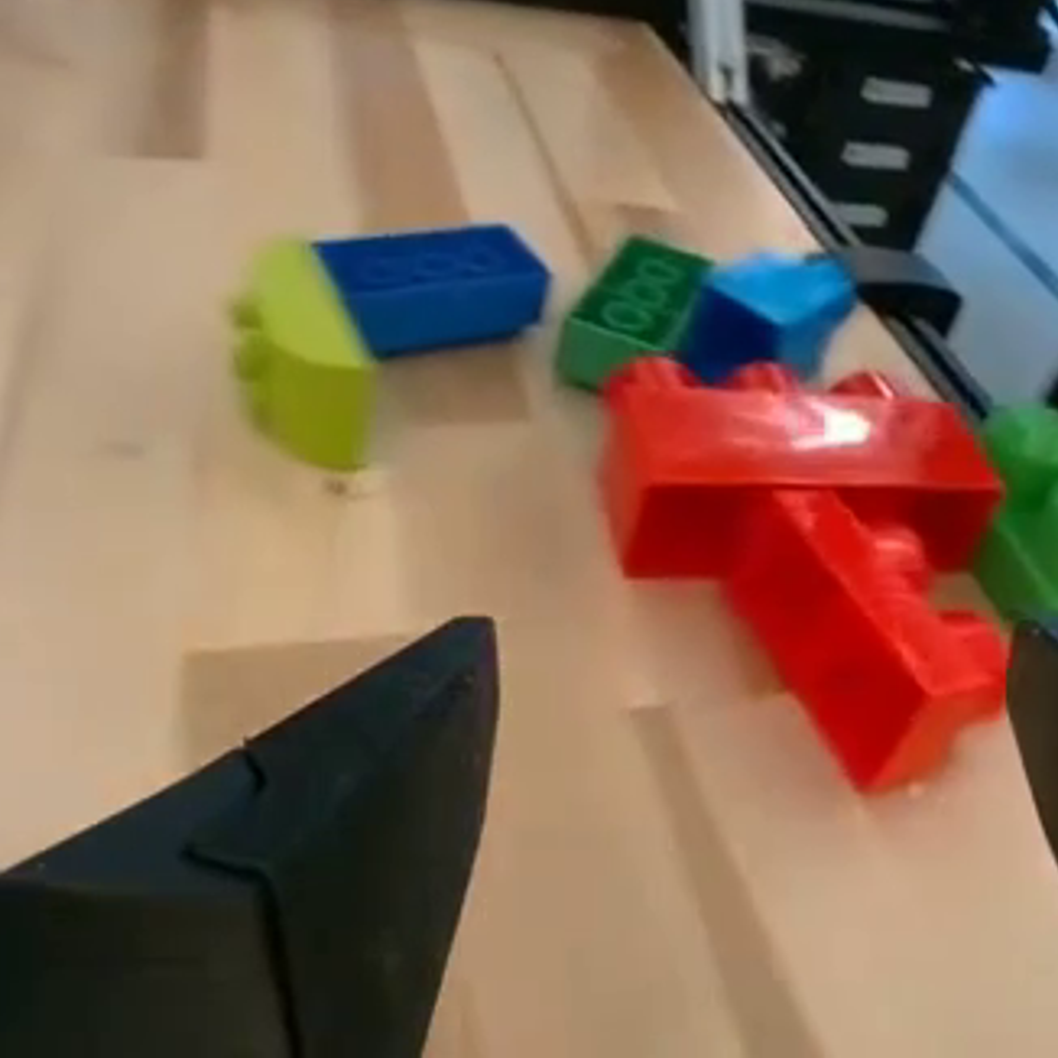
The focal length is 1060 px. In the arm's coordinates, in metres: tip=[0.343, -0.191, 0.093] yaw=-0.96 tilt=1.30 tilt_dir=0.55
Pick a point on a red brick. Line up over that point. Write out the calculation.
Red brick: at (799, 517)
Going straight down, the gripper lands: below the image
Gap right in the image ≈ 0.032 m
Gap up in the image ≈ 0.112 m
Image right, in the arm's axes = (cos(yaw), sin(yaw)) = (cos(-0.96), sin(-0.96)) = (0.574, -0.819)
Image up, in the arm's axes = (-sin(yaw), cos(yaw)) = (0.819, 0.574)
Move = gap right × image right + gap up × image up = 0.032 × (0.574, -0.819) + 0.112 × (0.819, 0.574) = (0.110, 0.038) m
New position = tip + move = (0.343, -0.191) + (0.110, 0.038) = (0.453, -0.153) m
Length of the move = √(0.110² + 0.038²) = 0.116 m
Lined up before the move (within 0.02 m)? 0.116 ≥ 0.02, so no
